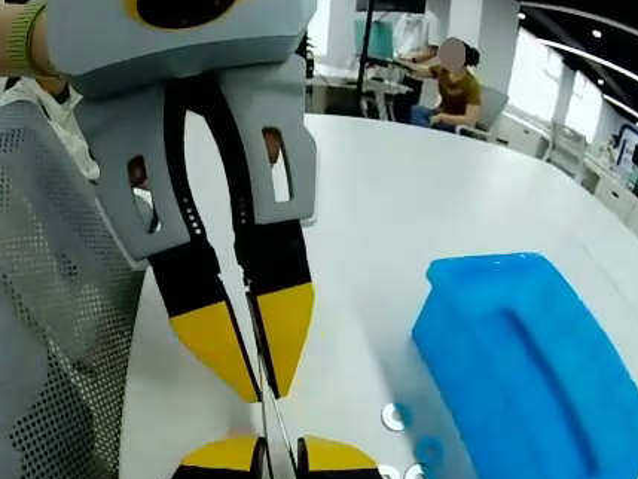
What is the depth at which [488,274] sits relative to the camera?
0.178 metres

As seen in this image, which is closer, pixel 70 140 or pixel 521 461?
pixel 521 461

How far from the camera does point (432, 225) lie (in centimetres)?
30.7

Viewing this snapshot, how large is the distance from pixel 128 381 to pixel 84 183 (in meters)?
0.131

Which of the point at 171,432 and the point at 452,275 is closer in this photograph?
the point at 171,432

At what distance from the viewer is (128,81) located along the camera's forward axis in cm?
7.5

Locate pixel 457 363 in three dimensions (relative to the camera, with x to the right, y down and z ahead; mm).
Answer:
(72, 60, 140)

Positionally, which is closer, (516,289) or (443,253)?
(516,289)

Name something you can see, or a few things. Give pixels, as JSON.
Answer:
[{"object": "slim metal tweezers", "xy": [263, 381]}]

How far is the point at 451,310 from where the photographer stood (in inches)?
5.69

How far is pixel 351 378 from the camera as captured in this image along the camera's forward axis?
0.156m

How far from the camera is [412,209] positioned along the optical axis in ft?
1.085

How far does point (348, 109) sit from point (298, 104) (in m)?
2.567

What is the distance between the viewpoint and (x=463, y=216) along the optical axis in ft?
1.121

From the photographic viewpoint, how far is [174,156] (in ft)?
0.317

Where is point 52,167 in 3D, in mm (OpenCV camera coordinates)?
(-163, -54, 141)

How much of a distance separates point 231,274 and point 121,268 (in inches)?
3.22

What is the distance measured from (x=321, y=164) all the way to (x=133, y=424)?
35.6 centimetres
